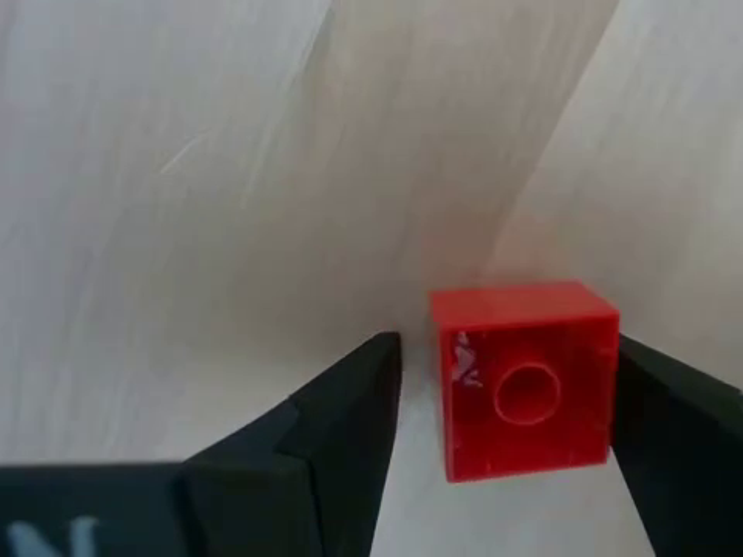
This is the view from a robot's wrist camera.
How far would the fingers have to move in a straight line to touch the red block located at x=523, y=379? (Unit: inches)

0.7

